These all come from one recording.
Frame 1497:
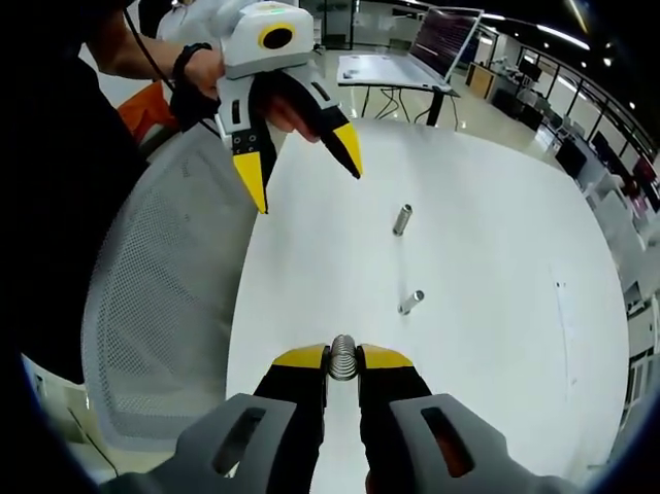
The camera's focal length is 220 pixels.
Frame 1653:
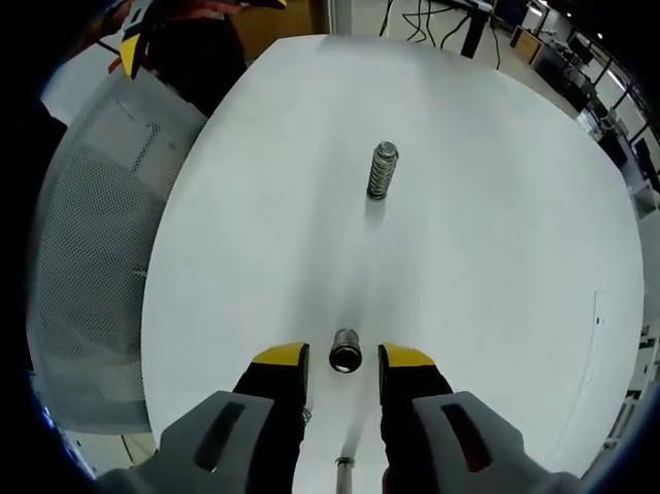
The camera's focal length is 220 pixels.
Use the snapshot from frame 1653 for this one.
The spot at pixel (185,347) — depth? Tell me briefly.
It's roughly 145 mm from the lens.
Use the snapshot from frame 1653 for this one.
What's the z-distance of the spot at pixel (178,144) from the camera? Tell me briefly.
It's about 195 mm away.
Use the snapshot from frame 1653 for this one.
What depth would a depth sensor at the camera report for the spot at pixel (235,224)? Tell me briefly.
169 mm, roughly.
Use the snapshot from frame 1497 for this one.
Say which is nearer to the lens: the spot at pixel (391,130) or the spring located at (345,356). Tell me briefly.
That would be the spring located at (345,356).
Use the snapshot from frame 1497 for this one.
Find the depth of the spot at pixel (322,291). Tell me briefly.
I'd estimate 274 mm.
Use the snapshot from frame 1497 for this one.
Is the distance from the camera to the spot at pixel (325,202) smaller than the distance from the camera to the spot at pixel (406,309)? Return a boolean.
false
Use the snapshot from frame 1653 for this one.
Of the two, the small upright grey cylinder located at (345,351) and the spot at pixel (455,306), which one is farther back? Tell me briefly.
It would be the spot at pixel (455,306).
